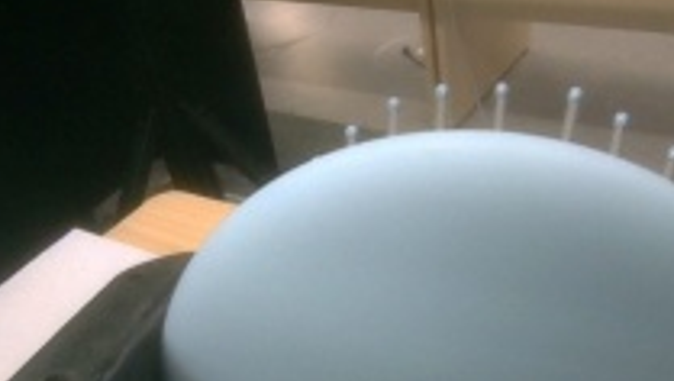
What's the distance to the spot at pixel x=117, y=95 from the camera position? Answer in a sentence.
Judging by eye, the spot at pixel x=117, y=95 is 1.544m from the camera.

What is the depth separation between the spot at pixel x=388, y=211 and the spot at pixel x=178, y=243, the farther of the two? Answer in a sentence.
Taking the spot at pixel x=388, y=211 as the reference, the spot at pixel x=178, y=243 is farther away by 0.529m.

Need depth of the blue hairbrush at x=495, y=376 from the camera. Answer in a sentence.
The z-distance from the camera to the blue hairbrush at x=495, y=376 is 0.065m.

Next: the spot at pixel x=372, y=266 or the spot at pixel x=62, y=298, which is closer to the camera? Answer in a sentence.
Of the two, the spot at pixel x=372, y=266 and the spot at pixel x=62, y=298, the one nearest the camera is the spot at pixel x=372, y=266.

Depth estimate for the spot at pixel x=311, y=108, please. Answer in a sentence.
The z-distance from the camera to the spot at pixel x=311, y=108 is 2.250m.

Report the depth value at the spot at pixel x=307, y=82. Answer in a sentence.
Looking through the camera, the spot at pixel x=307, y=82 is about 2.416m away.

